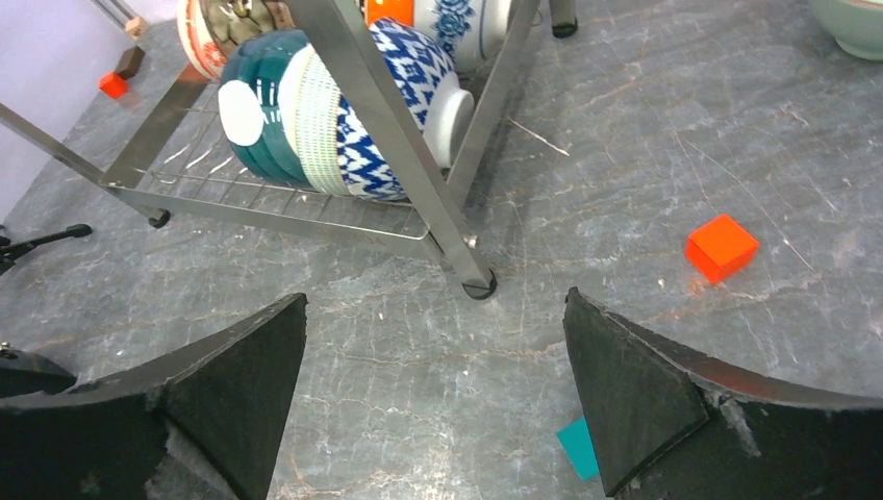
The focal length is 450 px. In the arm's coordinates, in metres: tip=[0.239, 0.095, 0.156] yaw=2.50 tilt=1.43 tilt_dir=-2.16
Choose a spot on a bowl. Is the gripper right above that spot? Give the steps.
Bowl: at (206, 57)
Spot straight below the gripper: (522, 398)
Gap right in the picture ≈ -0.253 m
Gap up in the picture ≈ 0.313 m
Picture right, in the arm's axes = (cos(yaw), sin(yaw)) = (cos(2.50), sin(2.50)) = (-0.801, 0.598)
Picture up, in the arm's axes = (-sin(yaw), cos(yaw)) = (-0.598, -0.801)
Move = gap right × picture right + gap up × picture up = -0.253 × (-0.801, 0.598) + 0.313 × (-0.598, -0.801) = (0.015, -0.402) m
Target = tip + move = (0.239, 0.095) + (0.015, -0.402) = (0.254, -0.307) m
Length of the move = √(0.015² + (-0.402)²) = 0.402 m
Lined up (within 0.02 m)? 0.402 ≥ 0.02, so no
